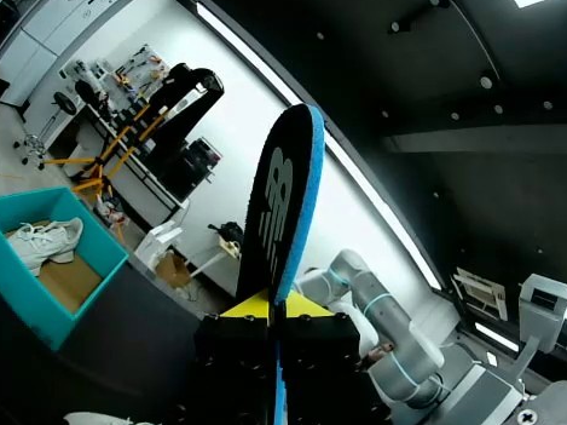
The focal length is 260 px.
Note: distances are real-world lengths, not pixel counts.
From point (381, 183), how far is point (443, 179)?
939 millimetres

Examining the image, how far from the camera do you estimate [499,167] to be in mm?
1977

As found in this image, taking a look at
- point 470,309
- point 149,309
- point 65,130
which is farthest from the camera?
point 470,309

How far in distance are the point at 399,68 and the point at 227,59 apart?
2.16 metres

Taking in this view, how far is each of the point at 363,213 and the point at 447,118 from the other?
200.2 cm

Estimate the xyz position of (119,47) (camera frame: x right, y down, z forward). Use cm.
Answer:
(-225.4, -218.2, 239.8)

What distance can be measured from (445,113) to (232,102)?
8.188ft

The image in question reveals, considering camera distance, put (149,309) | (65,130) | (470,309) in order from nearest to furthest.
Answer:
(149,309) < (65,130) < (470,309)

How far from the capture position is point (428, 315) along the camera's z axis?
4.25 m

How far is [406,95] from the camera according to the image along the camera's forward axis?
2383 millimetres

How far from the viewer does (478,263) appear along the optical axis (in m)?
3.25

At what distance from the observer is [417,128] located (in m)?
2.38

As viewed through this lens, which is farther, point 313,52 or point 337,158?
point 337,158

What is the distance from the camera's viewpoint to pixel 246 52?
2.59 m

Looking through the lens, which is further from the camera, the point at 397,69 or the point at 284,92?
the point at 284,92

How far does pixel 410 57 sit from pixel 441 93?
470mm

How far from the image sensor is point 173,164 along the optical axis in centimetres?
253.5

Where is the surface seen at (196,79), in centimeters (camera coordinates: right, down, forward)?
(-77.3, -116.2, 194.3)

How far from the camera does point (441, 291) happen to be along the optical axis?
13.136 ft

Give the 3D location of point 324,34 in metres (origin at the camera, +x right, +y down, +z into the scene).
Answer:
(0.516, -2.161, 2.553)

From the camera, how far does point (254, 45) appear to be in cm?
253.4

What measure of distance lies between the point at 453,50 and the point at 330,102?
5.531 ft
